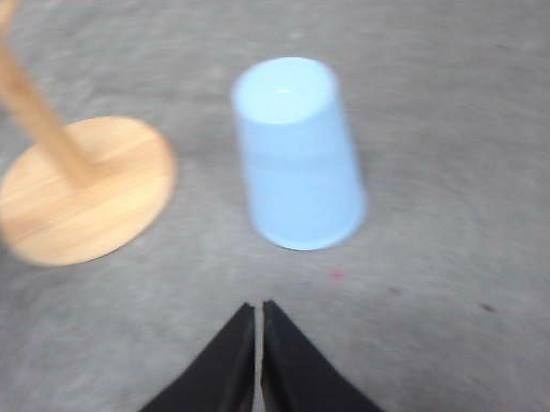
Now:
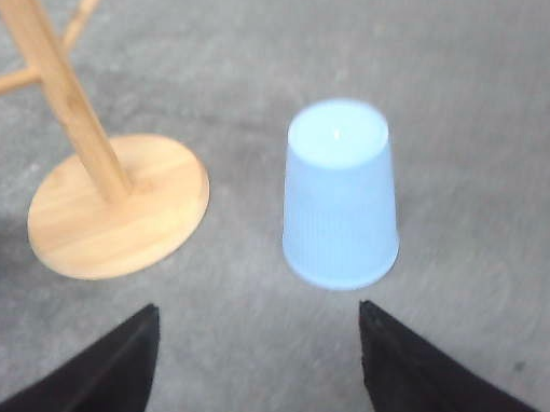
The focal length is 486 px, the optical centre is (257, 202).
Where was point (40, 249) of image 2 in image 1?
[10, 241]
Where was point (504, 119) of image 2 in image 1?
[459, 64]
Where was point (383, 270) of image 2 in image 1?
[349, 225]
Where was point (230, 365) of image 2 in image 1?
[208, 333]
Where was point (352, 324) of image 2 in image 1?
[323, 282]
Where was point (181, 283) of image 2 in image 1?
[154, 260]
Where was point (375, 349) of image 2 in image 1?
on the gripper
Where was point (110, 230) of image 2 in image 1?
[78, 215]
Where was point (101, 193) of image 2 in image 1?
[65, 180]
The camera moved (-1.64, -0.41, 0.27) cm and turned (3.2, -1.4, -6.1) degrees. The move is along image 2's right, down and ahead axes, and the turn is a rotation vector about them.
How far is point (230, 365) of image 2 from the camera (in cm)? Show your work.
In image 1: (208, 333)
Lens distortion: small
Corrected for the turn = (208, 333) rotated by (-3.2, 1.4, 6.1) degrees = (204, 357)
Parallax in x = 204 - 230 = -26 px
Pixels from centre = 204 - 257 = -53 px
Depth = (focal length * move right - pixels from centre * move ahead) / parallax = (486 * (-1.64) - (-53) * 0.27) / (-26) = (-797.04 - (-14.31)) / (-26) = -782.73 / (-26) = 30.1 cm
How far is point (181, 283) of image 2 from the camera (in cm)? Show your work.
In image 1: (154, 260)
Lens distortion: small
Corrected for the turn = (154, 260) rotated by (-3.2, 1.4, 6.1) degrees = (159, 277)
Parallax in x = 159 - 181 = -22 px
Pixels from centre = 159 - 257 = -98 px
Depth = (focal length * move right - pixels from centre * move ahead) / parallax = (486 * (-1.64) - (-98) * 0.27) / (-22) = (-797.04 - (-26.46)) / (-22) = -770.58 / (-22) = 35.0 cm
